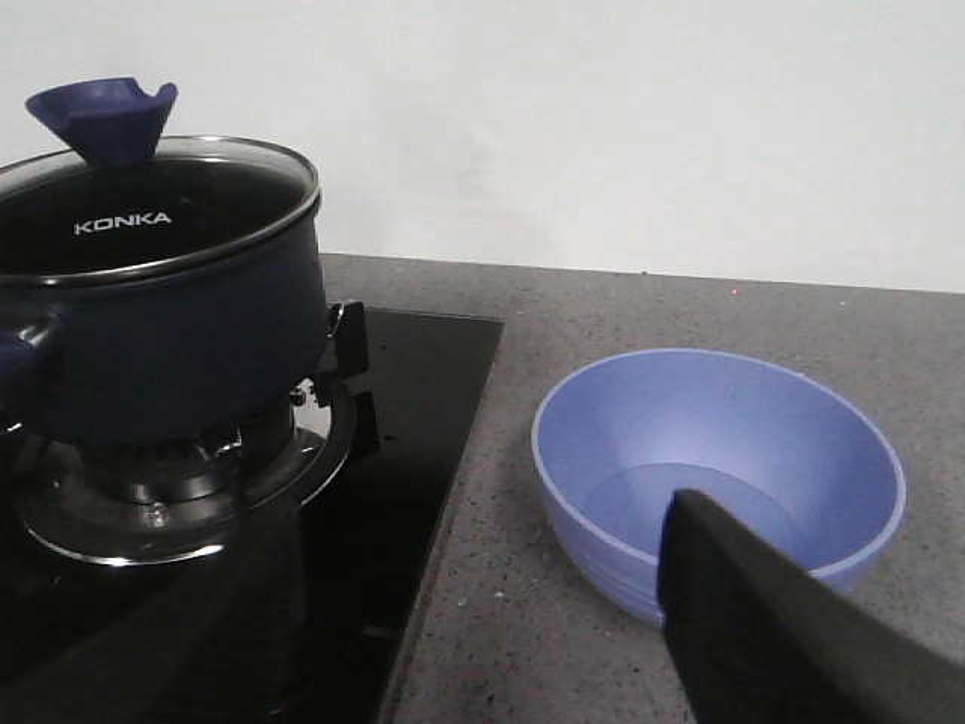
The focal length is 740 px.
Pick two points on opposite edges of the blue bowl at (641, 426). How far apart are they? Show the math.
True size ~ 14.6 cm
Edge pixels: (545, 504), (890, 445)
Size in the image = sqrt((890 - 545)**2 + (504 - 445)**2) = 350 px
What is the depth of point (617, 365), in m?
0.373
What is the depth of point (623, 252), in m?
0.605
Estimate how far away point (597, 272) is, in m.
0.614
